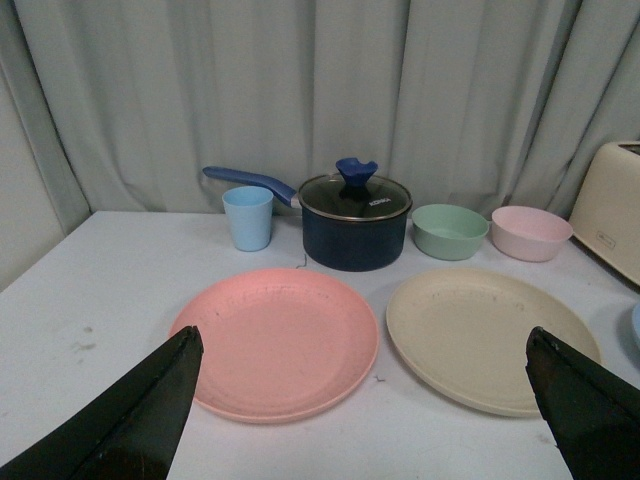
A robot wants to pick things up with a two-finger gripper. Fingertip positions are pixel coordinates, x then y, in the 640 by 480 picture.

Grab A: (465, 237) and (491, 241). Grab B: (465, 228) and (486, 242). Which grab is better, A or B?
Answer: A

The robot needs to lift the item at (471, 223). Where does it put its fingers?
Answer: [[459, 234], [491, 237]]

